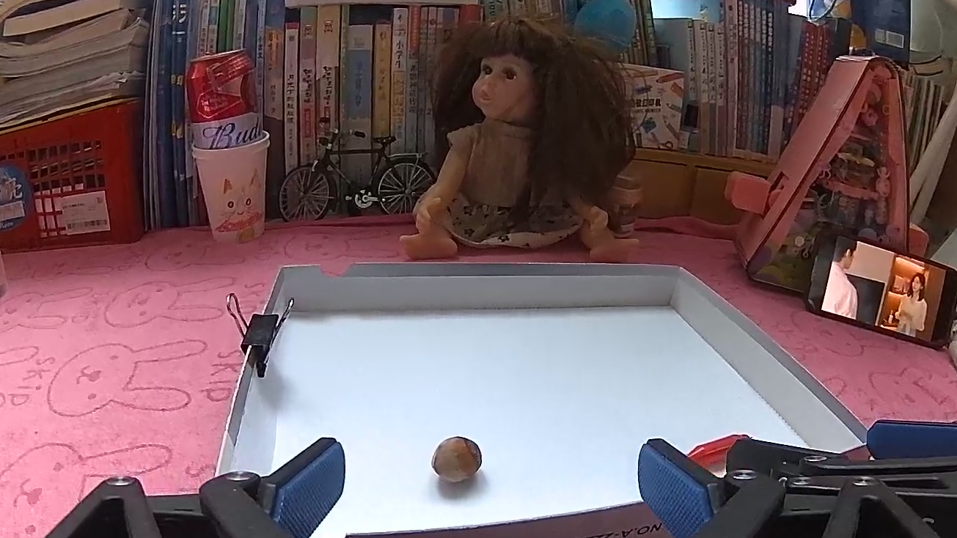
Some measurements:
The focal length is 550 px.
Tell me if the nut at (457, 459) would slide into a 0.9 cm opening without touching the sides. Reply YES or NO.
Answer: NO
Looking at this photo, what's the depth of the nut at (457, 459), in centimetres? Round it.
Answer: 22 cm from the camera.
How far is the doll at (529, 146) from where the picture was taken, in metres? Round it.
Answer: Close to 0.48 m.
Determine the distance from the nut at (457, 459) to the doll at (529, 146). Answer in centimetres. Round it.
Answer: Straight line: 34 cm.
